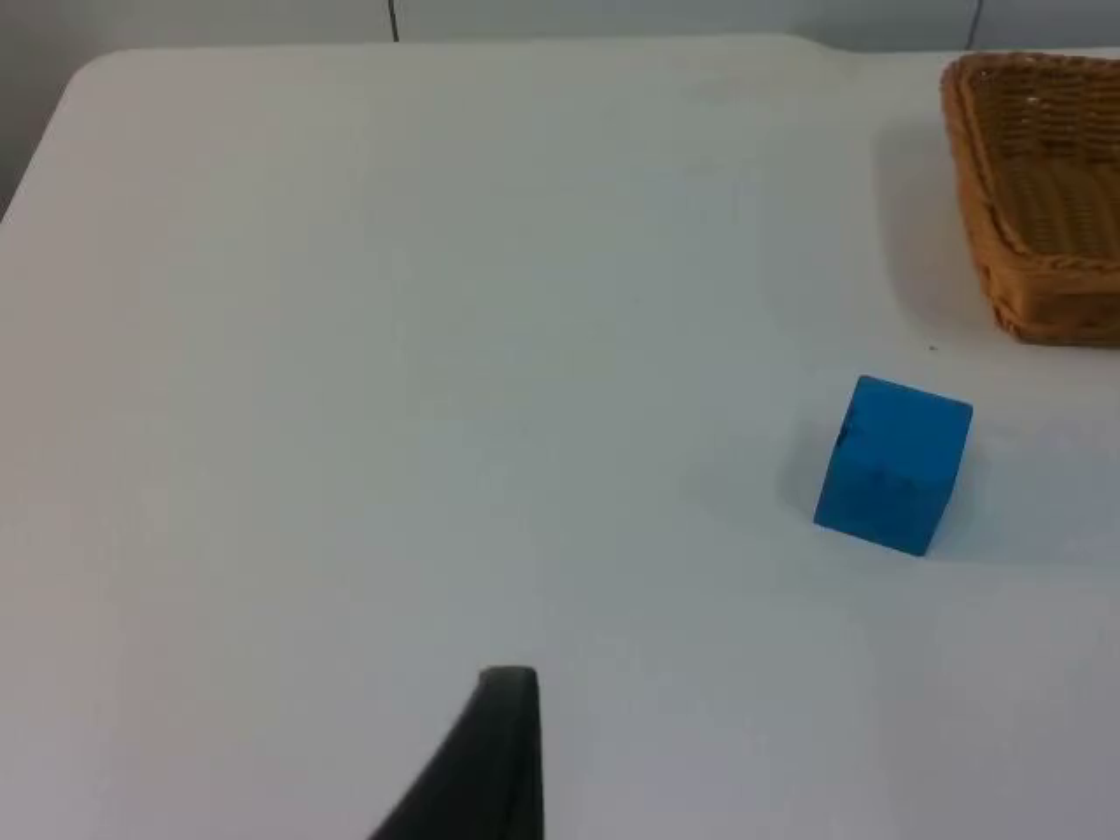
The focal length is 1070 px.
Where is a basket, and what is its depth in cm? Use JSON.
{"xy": [1033, 121], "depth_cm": 61.2}
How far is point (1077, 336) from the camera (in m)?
0.54
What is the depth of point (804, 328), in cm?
55.3
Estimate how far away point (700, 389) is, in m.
0.53
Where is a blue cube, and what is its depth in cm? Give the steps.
Pixel: (900, 445)
Edges: (870, 539), (918, 391)
Size in the image = sqrt((918 - 870)**2 + (539 - 391)**2) = 156 px
True size ~ 6.6 cm
Depth = focal length * true size / size in the image = 1070 * 6.6 / 156 = 45.3 cm
